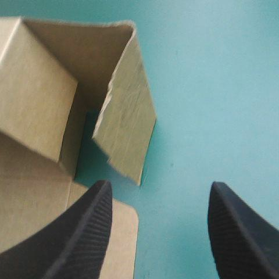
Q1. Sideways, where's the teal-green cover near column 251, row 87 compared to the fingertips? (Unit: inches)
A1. The left/right gap between the gripper fingers and the teal-green cover near column 251, row 87 measures 5.2 inches right.

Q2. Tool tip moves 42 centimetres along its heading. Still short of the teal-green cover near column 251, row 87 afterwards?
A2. No

